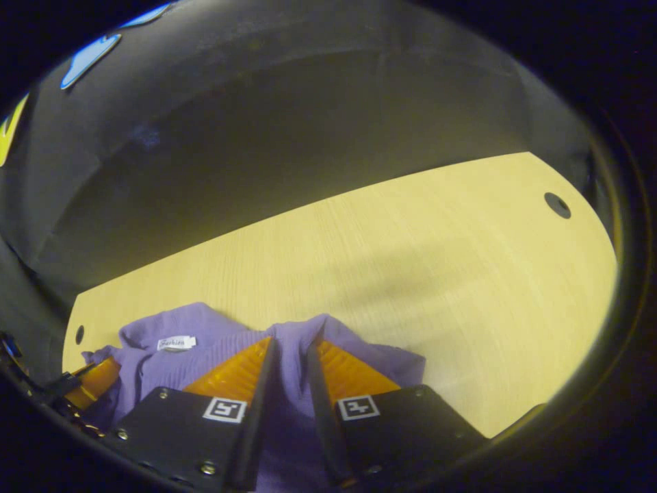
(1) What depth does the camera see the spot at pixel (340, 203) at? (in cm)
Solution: About 26.6 cm.
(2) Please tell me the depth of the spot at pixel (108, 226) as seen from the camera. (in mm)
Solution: About 204 mm.
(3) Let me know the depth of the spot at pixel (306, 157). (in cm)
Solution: About 22.5 cm.
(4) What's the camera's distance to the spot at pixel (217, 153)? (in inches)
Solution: About 7.5 in.
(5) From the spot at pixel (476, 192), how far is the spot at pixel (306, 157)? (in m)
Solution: About 0.217 m.
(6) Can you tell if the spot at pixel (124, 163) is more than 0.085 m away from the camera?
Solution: Yes.
